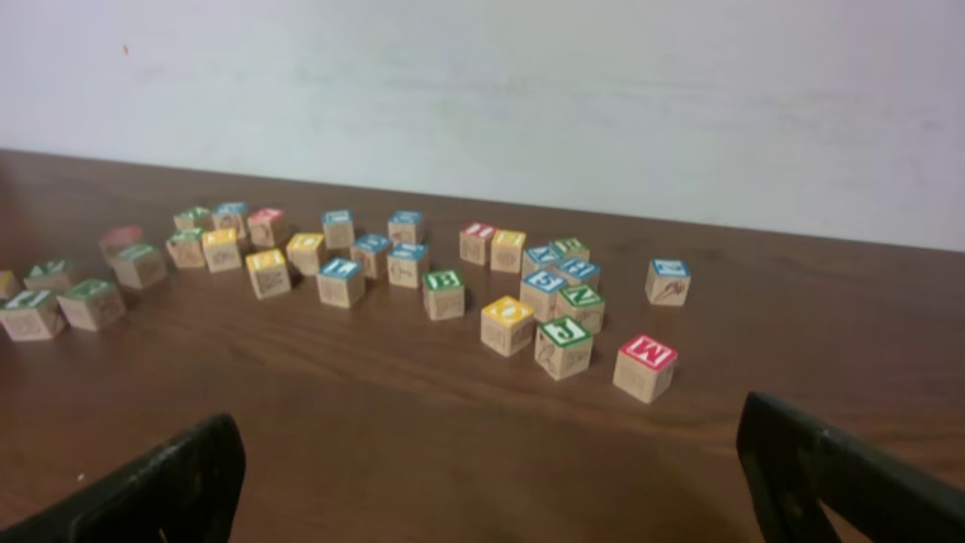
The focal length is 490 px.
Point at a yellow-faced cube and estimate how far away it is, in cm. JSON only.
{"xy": [507, 314], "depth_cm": 37.4}
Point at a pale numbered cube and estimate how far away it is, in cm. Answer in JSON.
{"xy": [644, 359], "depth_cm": 33.0}
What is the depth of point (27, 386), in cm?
34.5
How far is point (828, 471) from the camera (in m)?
0.070
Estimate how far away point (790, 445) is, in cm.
7.9
